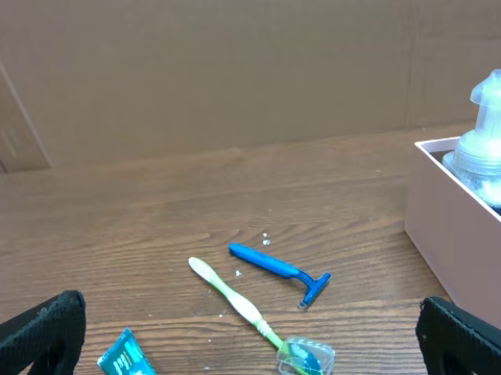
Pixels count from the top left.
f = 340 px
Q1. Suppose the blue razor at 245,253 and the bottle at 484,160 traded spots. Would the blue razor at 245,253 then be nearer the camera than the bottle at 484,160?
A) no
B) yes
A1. B)

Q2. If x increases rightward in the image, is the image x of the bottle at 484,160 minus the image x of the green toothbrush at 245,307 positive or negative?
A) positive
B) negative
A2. A)

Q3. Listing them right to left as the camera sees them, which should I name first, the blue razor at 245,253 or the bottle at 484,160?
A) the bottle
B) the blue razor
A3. A)

